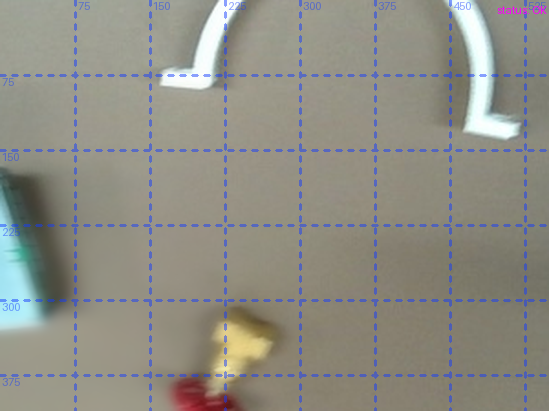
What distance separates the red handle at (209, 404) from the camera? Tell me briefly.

About 45.8 centimeters from the camera.

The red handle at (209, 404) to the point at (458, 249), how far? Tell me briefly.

Straight line: 18.9 centimeters.

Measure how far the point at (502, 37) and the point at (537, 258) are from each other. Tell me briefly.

Just about 13.6 centimeters.

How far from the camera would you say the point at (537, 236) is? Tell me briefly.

Around 43.1 centimeters.

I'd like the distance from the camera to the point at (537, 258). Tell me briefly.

About 43.5 centimeters.

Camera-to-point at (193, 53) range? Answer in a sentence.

I'd estimate 42.4 centimeters.

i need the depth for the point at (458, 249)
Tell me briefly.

Around 43.9 centimeters.

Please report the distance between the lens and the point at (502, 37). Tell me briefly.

40.1 centimeters from the camera.

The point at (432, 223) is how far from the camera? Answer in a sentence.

It's 43.6 centimeters away.

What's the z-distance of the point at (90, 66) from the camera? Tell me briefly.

Roughly 43.4 centimeters.

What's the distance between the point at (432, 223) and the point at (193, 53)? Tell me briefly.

Around 17.6 centimeters, point to point.

